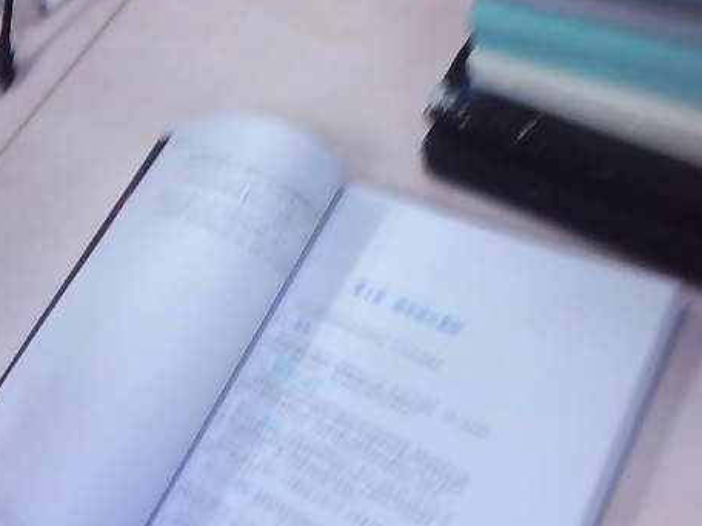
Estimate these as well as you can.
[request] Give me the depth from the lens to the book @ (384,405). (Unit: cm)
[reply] 33.7 cm, roughly.
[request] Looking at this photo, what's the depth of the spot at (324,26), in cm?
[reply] Approximately 49.3 cm.
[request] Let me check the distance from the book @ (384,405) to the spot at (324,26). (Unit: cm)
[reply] 28.3 cm
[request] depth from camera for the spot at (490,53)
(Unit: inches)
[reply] It's roughly 13.6 in from the lens.
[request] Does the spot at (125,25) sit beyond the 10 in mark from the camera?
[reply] Yes
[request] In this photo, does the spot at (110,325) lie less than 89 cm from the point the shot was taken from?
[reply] Yes
